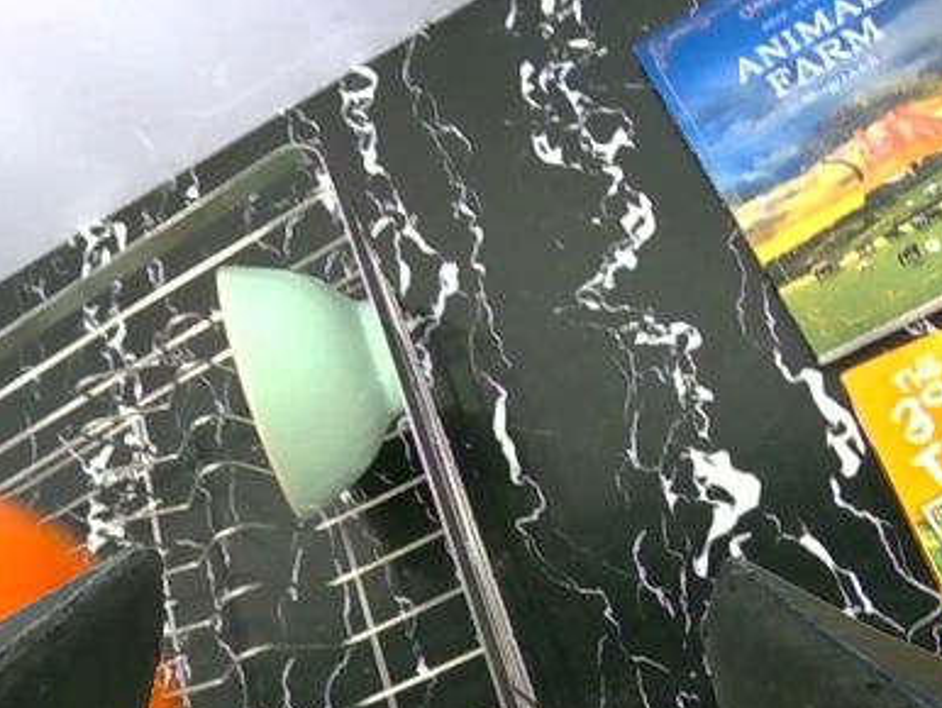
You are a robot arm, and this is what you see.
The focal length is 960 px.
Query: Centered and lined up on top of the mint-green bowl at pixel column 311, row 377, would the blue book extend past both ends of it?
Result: yes
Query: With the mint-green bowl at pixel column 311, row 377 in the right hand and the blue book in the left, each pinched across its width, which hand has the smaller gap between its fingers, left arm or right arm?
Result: right arm
